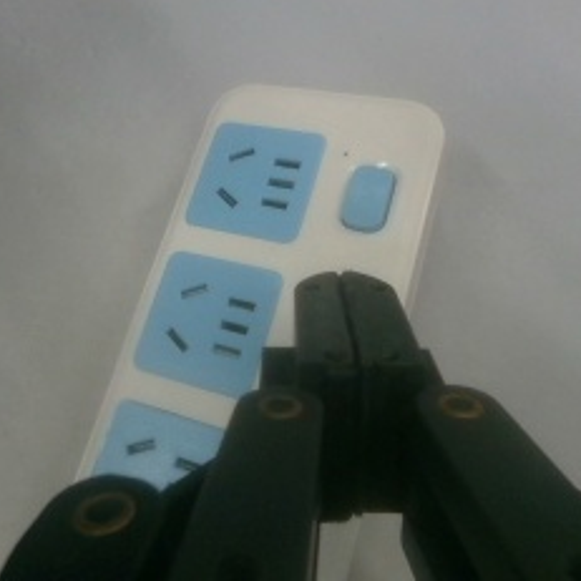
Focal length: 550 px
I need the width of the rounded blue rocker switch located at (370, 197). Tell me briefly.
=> The rounded blue rocker switch located at (370, 197) is approximately 12mm in width.
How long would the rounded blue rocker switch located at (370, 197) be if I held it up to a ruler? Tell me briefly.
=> The real-world length of the rounded blue rocker switch located at (370, 197) comes to approximately 18mm.
